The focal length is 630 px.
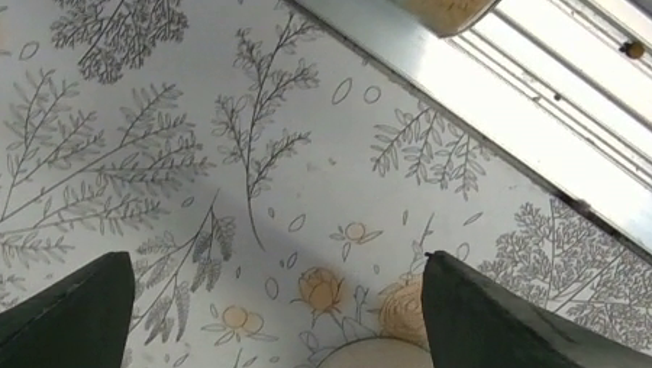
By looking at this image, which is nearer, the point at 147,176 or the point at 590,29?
the point at 147,176

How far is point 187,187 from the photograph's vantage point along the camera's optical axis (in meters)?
0.248

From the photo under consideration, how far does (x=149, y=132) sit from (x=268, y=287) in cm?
8.0

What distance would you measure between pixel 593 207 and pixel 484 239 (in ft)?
0.147

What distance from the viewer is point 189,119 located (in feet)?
0.787

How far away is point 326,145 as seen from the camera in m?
0.244

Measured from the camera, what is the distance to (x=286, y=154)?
0.802 feet

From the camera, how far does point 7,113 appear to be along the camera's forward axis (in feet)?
0.782

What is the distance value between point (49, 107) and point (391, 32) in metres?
0.136

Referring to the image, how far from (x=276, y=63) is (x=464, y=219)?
0.315 feet

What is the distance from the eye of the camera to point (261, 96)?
0.238m

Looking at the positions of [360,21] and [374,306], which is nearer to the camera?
[360,21]

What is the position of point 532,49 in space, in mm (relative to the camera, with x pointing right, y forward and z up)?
(82, 258, 54)

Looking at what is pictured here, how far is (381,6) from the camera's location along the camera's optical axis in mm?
237

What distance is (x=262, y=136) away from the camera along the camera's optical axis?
0.242m

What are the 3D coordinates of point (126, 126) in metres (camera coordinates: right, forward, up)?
(-0.078, 0.241, 0.022)

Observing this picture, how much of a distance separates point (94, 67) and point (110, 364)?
142mm

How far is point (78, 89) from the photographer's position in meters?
0.236

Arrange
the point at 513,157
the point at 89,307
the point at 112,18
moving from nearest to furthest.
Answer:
the point at 89,307 → the point at 112,18 → the point at 513,157

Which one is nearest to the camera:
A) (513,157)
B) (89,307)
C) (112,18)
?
(89,307)

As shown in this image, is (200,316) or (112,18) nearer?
(112,18)

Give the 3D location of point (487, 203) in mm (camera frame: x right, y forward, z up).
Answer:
(63, 251, -8)
